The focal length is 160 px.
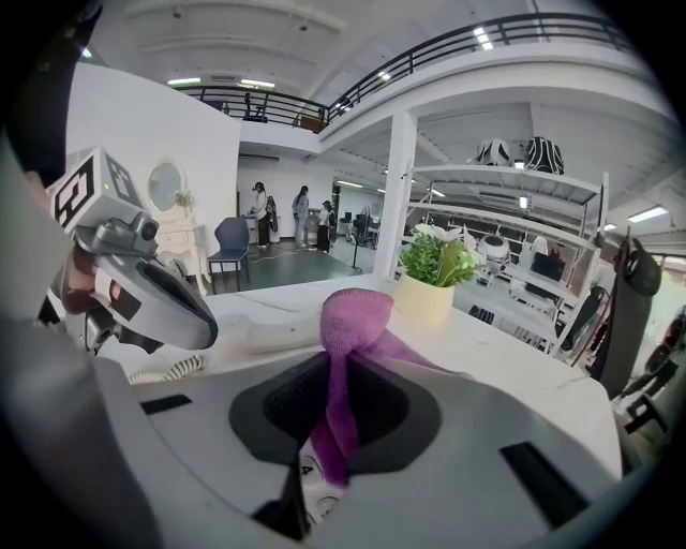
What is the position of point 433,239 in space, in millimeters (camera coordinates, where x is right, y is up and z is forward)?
(170, 59, 270)

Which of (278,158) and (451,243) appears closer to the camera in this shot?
(451,243)

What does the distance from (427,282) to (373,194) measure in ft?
19.05

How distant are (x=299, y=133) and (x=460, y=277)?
14.072 feet

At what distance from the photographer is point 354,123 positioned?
217.1cm

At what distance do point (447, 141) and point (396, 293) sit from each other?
3.48 metres

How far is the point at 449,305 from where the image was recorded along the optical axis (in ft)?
0.91

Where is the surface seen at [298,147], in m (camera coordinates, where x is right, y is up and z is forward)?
(-0.965, 2.815, 3.076)

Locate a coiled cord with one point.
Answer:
(184, 367)

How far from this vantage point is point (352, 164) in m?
4.25

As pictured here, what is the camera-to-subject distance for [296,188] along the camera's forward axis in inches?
172.06

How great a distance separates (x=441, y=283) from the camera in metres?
0.27

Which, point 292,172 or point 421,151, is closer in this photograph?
point 421,151

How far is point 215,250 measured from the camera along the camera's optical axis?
1.80m

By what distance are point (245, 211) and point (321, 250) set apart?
2339 millimetres

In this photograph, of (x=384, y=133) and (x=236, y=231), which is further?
(x=384, y=133)

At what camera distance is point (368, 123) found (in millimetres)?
1930

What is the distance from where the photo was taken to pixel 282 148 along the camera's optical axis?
3.11 meters
